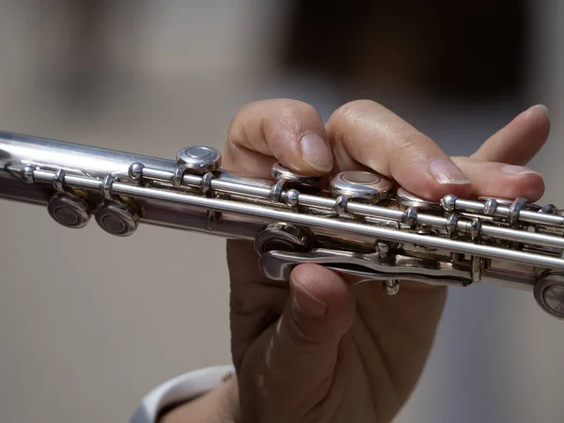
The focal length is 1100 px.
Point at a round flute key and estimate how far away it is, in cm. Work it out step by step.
Location: (361, 185)
Opposite edges: (329, 183), (393, 188)
Apparent size = √((393 − 329)² + (188 − 183)²) = 64 px
True size ≈ 1.7 cm
Distance from the camera = focal length × true size / apparent size = 1100 × 1.7 / 64 = 29.2 cm
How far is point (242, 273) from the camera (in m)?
0.346
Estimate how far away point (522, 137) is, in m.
0.349
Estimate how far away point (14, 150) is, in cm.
31.2
